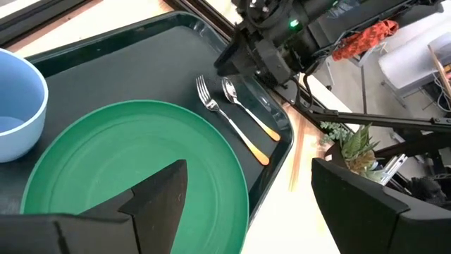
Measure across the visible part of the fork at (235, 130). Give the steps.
Real size: about 20.0 cm
Edge pixels: (196, 81), (263, 165)
Apparent size = sqrt((263 - 196)^2 + (165 - 81)^2) = 107 px
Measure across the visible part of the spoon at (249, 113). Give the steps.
Real size: about 16.1 cm
Edge pixels: (221, 81), (273, 139)
Apparent size = sqrt((273 - 221)^2 + (139 - 81)^2) = 78 px
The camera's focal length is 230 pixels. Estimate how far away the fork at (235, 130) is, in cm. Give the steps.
Depth = focal length * real size / apparent size = 230 * 20.0 / 107 = 43.0 cm
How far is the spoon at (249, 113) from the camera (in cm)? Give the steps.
Depth = focal length * real size / apparent size = 230 * 16.1 / 78 = 47.5 cm
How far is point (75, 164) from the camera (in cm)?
24.8
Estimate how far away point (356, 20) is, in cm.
41.3
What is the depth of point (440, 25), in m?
3.396
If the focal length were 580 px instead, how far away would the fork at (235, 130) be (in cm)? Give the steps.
Depth = focal length * real size / apparent size = 580 * 20.0 / 107 = 108.4 cm
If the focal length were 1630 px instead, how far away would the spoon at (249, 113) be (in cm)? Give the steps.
Depth = focal length * real size / apparent size = 1630 * 16.1 / 78 = 336.4 cm
